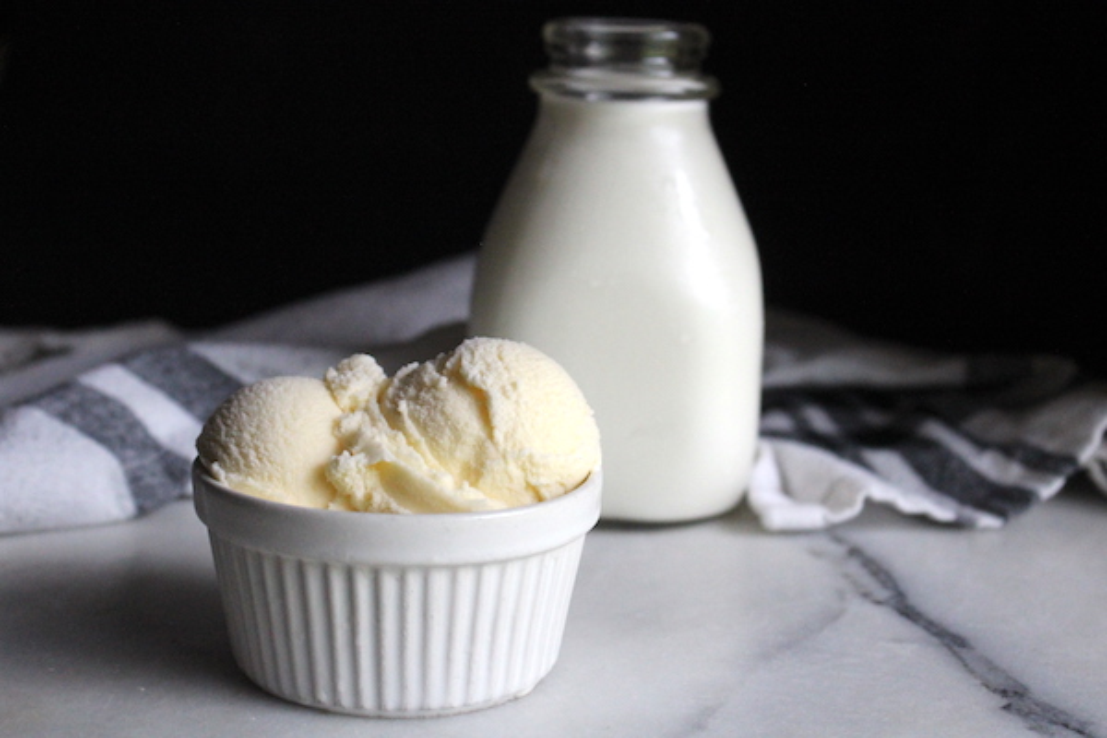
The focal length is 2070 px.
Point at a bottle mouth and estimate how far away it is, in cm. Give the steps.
Pixel: (624, 59)
Edge pixels: (547, 56), (700, 61)
Span in pixels = √((700 − 547)² + (61 − 56)²) = 153 px
Actual span ≈ 4.1 cm
Depth = focal length × actual span / span in pixels = 2070 × 4.1 / 153 = 55.5 cm
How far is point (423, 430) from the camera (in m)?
0.46
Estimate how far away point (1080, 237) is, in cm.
69.0
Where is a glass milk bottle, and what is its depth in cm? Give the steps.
Pixel: (635, 266)
Edge pixels: (591, 19), (679, 517)
Span in pixels = √((679 − 591)² + (517 − 19)²) = 506 px
Actual span ≈ 13.6 cm
Depth = focal length × actual span / span in pixels = 2070 × 13.6 / 506 = 55.6 cm
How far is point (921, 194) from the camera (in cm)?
72.4
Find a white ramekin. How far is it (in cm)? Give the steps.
Pixel: (395, 598)
Edge pixels: (222, 595), (569, 602)
Span in pixels = √((569 − 222)² + (602 − 595)²) = 347 px
Actual span ≈ 7.5 cm
Depth = focal length × actual span / span in pixels = 2070 × 7.5 / 347 = 44.7 cm
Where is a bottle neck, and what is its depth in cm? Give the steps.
Pixel: (620, 85)
Edge pixels: (530, 82), (718, 89)
Span in pixels = √((718 − 530)² + (89 − 82)²) = 188 px
Actual span ≈ 5.1 cm
Depth = focal length × actual span / span in pixels = 2070 × 5.1 / 188 = 56.2 cm
